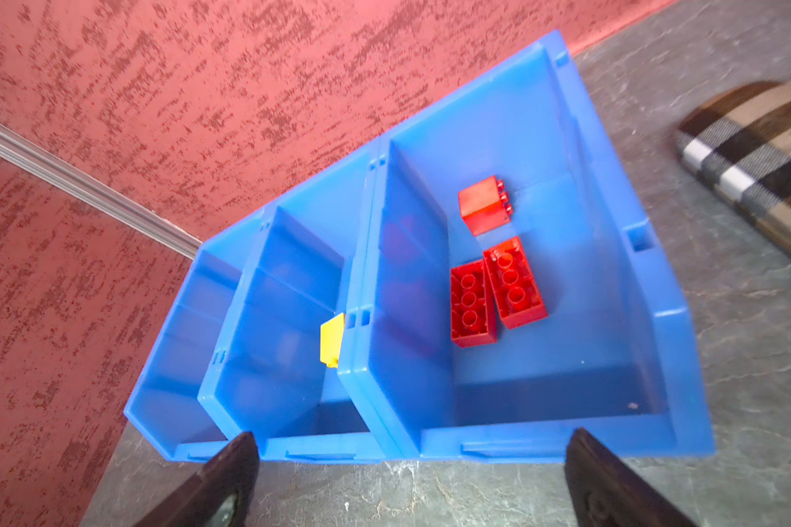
Reading the photo left to right like a line of English text, do you come to the red lego at column 520, row 302 after or before the photo's centre?
=> After.
If a grasp were aimed at the exact centre of this view, on which side of the red lego at column 520, row 302 would the gripper close, left or right?
=> Left.
Suppose the planner flips the frame vertically. Which side, right or left, holds the plaid case at column 769, row 143?
=> Right.
If the image centre were the origin and the x-axis pointed right, would the plaid case at column 769, row 143's x value be negative or positive?
=> Positive.
